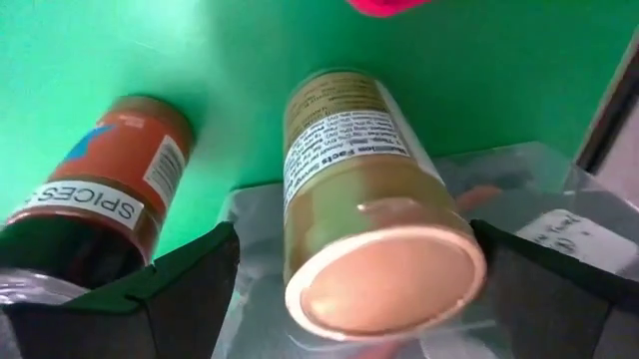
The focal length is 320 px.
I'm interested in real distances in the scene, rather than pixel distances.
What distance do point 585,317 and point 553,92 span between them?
0.536 feet

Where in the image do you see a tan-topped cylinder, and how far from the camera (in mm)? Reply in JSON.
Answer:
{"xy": [371, 210], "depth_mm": 80}

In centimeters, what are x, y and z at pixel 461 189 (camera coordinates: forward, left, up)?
(17.7, -7.6, -0.4)

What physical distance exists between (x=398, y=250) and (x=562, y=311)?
0.036 metres

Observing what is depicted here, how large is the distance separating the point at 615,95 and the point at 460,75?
9.8 cm

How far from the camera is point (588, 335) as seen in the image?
62mm

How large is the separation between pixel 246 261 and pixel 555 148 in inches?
8.07

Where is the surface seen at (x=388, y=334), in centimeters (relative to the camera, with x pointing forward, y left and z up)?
(9.9, -2.0, -4.7)

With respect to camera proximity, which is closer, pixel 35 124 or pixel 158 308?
pixel 158 308

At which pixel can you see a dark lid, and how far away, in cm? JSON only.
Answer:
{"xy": [75, 251], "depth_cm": 9.4}

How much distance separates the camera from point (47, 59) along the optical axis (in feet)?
0.474

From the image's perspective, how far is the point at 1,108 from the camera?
0.513 ft

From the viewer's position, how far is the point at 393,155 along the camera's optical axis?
98 mm

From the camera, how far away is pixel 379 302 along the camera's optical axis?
9.0 centimetres

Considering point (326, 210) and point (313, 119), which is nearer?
point (326, 210)

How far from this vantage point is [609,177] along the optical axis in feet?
0.760

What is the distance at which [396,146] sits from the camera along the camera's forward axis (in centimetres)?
10.4

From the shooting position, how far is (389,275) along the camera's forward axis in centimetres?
8.5

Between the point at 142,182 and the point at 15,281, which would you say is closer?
the point at 15,281
